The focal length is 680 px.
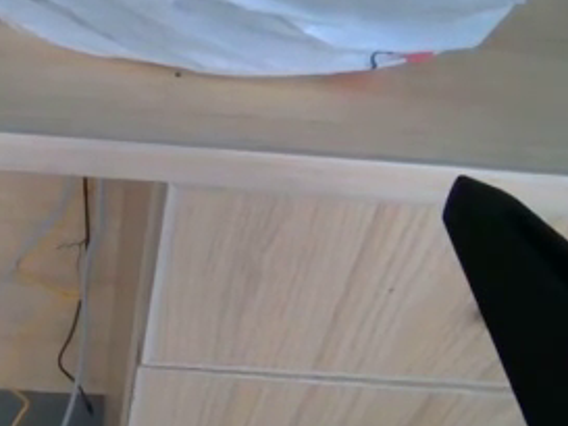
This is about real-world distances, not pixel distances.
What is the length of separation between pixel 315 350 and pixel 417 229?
0.093 m

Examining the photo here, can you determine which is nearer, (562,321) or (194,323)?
(562,321)

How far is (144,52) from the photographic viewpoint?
0.948ft

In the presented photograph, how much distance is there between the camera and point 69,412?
1.107 metres

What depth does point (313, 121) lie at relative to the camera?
302mm

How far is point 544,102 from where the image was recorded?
1.165ft

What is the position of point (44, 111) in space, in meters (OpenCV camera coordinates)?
(-0.098, -0.042, 0.268)

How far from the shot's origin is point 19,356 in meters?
1.056

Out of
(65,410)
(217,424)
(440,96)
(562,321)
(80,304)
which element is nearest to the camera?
(562,321)

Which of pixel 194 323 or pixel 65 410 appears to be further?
pixel 65 410

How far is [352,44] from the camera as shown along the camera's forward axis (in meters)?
0.282

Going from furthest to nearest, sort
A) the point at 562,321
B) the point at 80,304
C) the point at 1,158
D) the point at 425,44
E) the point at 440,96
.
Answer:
the point at 80,304 > the point at 440,96 > the point at 425,44 > the point at 1,158 > the point at 562,321

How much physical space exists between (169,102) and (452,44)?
0.392 ft

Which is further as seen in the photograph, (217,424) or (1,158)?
(217,424)

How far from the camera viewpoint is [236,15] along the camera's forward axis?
0.854 ft

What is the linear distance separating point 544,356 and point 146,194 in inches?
8.74

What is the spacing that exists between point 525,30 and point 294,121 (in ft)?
0.582

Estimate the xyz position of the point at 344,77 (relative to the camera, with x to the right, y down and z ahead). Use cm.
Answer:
(2.6, -6.3, 33.4)

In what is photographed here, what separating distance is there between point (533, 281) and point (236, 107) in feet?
0.666

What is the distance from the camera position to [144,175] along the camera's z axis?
273mm

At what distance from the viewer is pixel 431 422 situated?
0.433 metres

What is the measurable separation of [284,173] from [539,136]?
0.401 feet

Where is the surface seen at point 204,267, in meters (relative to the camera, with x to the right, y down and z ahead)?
(-0.038, 0.026, 0.321)
